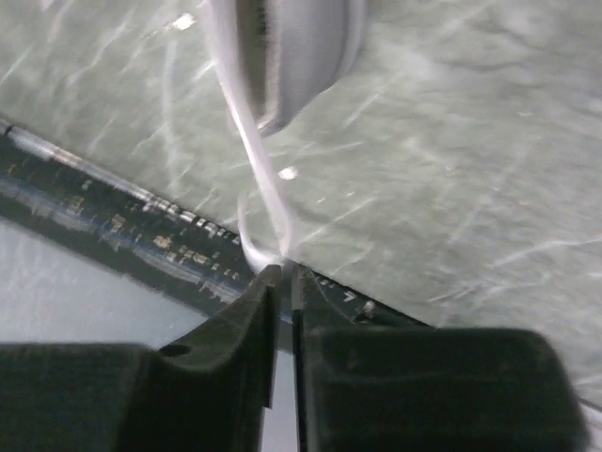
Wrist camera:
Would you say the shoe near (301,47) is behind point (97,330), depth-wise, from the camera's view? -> No.
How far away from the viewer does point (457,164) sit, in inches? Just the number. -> 9
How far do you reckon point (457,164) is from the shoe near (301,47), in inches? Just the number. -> 5
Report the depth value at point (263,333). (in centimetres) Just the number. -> 11
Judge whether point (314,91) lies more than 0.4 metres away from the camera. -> No.
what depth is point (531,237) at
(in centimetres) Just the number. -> 25
